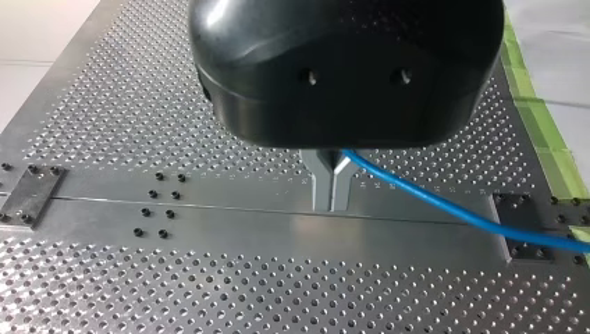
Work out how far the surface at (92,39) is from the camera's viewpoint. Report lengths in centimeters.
79.1 centimeters
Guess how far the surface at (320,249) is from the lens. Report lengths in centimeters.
50.7 centimeters
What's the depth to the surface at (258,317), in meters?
0.457 meters
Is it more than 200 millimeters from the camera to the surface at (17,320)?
yes
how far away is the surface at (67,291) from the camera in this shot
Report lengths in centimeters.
46.6 centimeters
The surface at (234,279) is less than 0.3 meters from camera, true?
no
